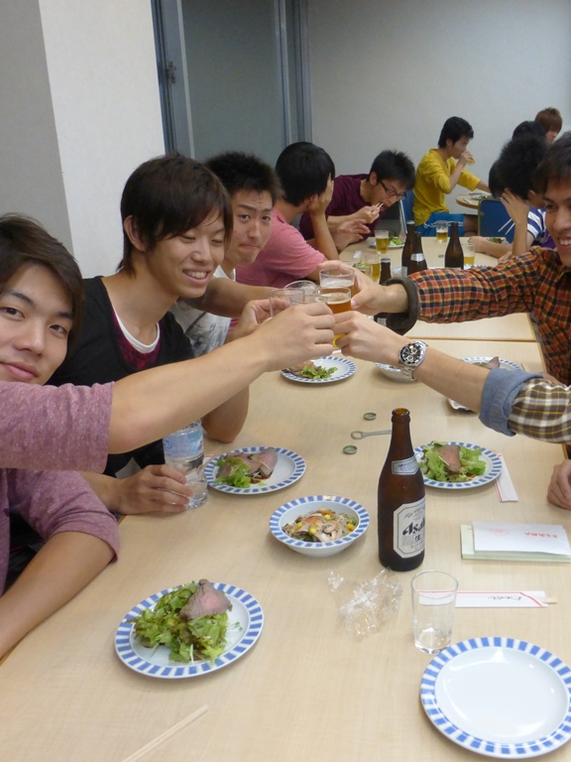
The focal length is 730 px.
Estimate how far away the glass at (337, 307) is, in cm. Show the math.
Edges: (333, 287), (336, 345)
Real size ~ 11.1 cm
Size in pixels = sqrt((336 - 333)**2 + (345 - 287)**2) = 58 px
Depth = focal length * real size / size in pixels = 730 * 11.1 / 58 = 139.7 cm
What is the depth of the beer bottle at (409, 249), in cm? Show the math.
Edges: (412, 223), (404, 272)
Real size ~ 20.1 cm
Size in pixels = sqrt((412 - 404)**2 + (272 - 223)**2) = 50 px
Depth = focal length * real size / size in pixels = 730 * 20.1 / 50 = 293.5 cm
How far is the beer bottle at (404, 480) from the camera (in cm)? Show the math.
Edges: (401, 408), (401, 572)
Real size ~ 27.3 cm
Size in pixels = 572 - 408 = 164 px
Depth = focal length * real size / size in pixels = 730 * 27.3 / 164 = 121.5 cm
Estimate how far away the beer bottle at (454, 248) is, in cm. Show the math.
Edges: (456, 221), (453, 268)
Real size ~ 18.8 cm
Size in pixels = sqrt((456 - 453)**2 + (268 - 221)**2) = 47 px
Depth = focal length * real size / size in pixels = 730 * 18.8 / 47 = 292.0 cm
